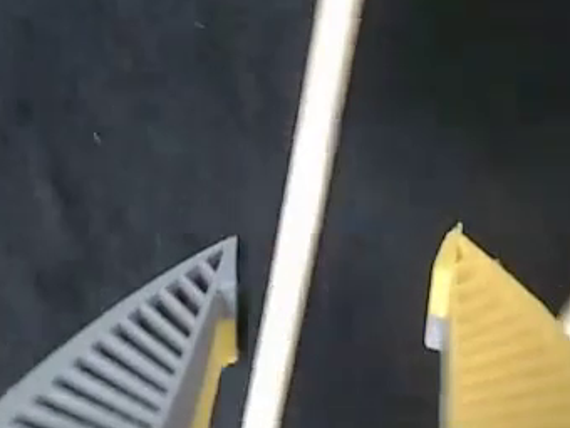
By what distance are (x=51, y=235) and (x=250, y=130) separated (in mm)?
49

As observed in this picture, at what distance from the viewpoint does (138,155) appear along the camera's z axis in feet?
0.510

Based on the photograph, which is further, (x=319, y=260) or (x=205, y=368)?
(x=319, y=260)

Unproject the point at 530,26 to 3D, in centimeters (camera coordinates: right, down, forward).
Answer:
(4.7, -3.6, 14.2)

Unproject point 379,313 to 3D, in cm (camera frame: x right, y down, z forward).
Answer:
(2.1, 2.1, 16.8)

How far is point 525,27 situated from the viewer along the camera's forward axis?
0.142m

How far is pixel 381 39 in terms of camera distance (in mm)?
144

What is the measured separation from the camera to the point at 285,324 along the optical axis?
16.8 cm

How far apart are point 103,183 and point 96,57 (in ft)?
0.087

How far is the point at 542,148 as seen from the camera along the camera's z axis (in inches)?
5.98

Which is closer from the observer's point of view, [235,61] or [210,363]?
[210,363]

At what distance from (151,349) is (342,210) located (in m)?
0.066

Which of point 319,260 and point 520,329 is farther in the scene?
point 319,260

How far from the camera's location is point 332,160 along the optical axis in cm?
15.4

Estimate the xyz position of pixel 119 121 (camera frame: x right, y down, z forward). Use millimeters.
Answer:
(-33, -19, 153)

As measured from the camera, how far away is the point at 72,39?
0.146 meters

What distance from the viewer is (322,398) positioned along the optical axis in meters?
0.178

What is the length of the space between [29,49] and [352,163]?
0.223ft

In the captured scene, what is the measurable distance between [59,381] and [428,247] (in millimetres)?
88

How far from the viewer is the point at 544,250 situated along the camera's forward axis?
0.528 ft

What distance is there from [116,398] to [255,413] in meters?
0.090
